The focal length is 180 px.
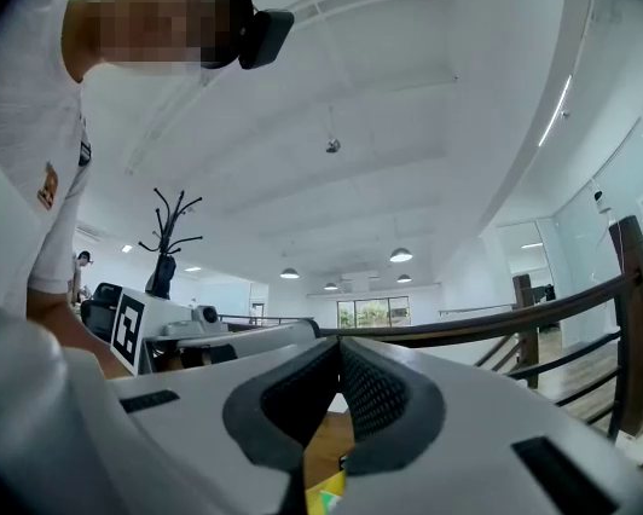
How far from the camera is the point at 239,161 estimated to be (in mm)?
3314

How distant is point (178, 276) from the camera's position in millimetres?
7415

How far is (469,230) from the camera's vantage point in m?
2.726

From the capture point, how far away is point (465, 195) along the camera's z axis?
2.507m

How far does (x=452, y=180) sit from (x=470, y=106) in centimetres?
171.1

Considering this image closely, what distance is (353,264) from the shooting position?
770.3cm

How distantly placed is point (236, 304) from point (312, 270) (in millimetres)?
3620

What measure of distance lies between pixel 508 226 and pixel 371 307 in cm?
584.2

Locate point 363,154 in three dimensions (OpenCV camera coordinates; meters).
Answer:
(0.774, -1.973, 3.110)

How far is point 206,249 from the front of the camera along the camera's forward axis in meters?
6.612

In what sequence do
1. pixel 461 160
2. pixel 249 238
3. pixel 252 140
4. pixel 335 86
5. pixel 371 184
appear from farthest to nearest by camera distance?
pixel 249 238, pixel 371 184, pixel 252 140, pixel 461 160, pixel 335 86

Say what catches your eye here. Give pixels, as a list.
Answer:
- yellow-green box [326, 499]

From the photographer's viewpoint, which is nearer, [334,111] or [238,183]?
[334,111]

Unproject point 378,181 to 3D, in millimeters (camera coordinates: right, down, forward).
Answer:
(1258, -1672, 3709)

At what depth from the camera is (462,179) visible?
2477mm

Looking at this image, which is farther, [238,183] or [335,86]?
[238,183]

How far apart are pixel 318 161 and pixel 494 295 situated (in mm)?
4220

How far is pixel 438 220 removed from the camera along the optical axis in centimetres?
483.2
